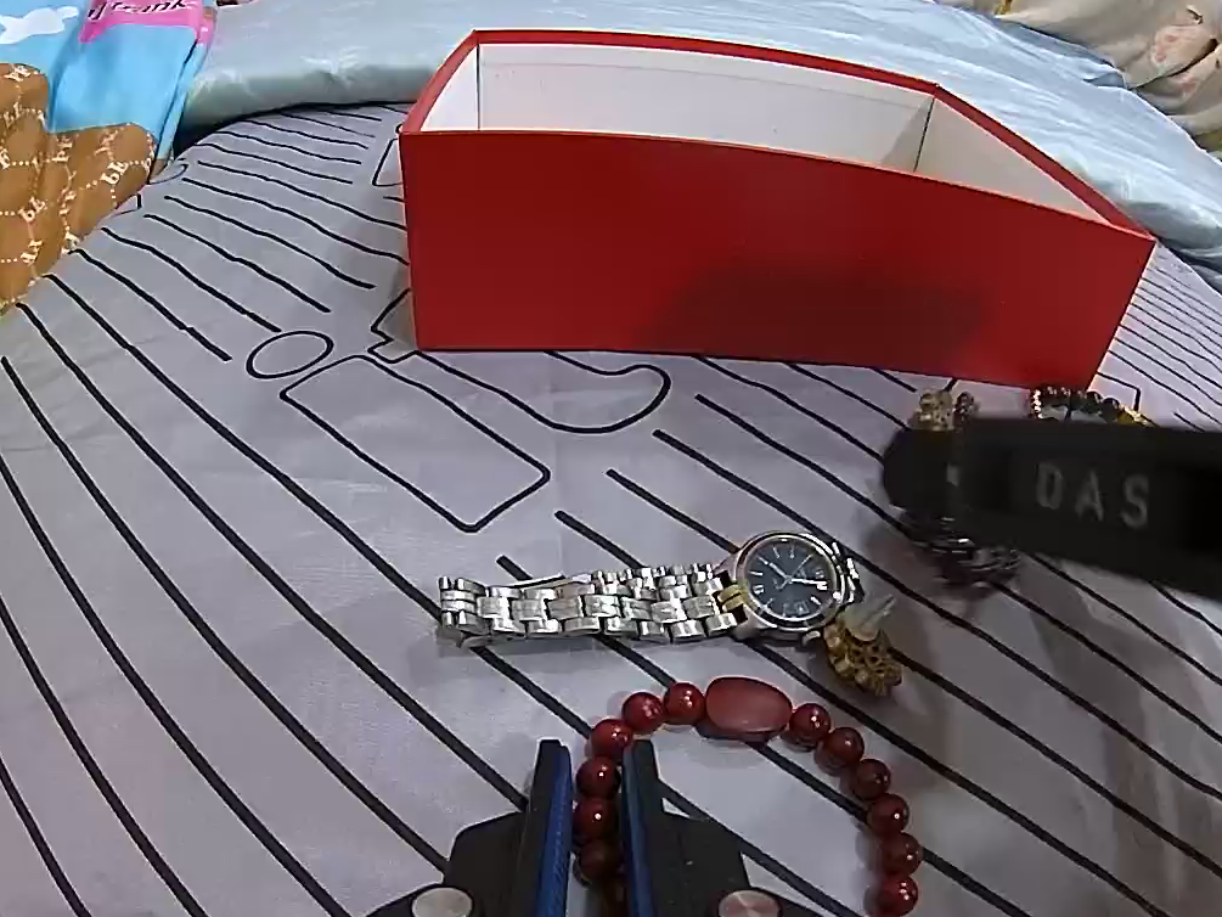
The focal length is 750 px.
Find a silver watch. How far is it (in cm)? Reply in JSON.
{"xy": [784, 585], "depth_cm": 15.0}
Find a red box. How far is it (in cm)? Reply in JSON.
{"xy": [602, 190], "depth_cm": 16.8}
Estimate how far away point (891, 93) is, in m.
0.290
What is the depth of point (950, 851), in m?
0.121
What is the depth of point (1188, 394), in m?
0.233
